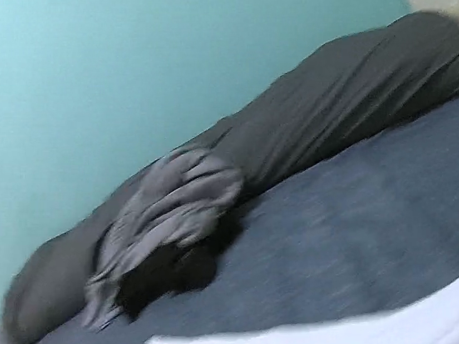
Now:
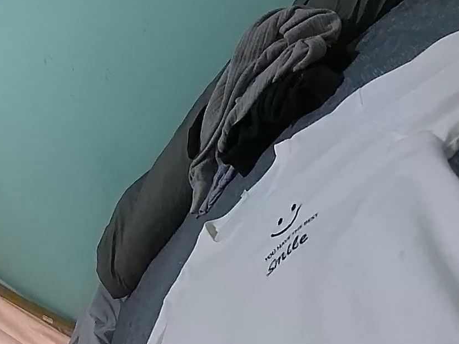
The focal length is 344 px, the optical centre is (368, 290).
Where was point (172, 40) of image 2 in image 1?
[107, 113]
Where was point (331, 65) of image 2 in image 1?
[212, 248]
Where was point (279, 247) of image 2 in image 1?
out of view
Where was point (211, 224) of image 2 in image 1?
out of view
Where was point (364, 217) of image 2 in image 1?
out of view
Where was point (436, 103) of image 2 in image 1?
out of view
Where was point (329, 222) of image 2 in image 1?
out of view
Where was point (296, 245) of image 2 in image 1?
out of view
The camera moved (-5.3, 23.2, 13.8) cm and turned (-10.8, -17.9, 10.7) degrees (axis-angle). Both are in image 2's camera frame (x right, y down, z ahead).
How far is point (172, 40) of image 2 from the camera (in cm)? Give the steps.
Match in image 1: (107, 113)
Lens distortion: too large to triangulate
Depth by eye ≈ 76.1 cm
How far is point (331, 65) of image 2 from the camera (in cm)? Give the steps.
Match in image 1: (212, 248)
Lens distortion: too large to triangulate
Depth by eye ≈ 51.4 cm
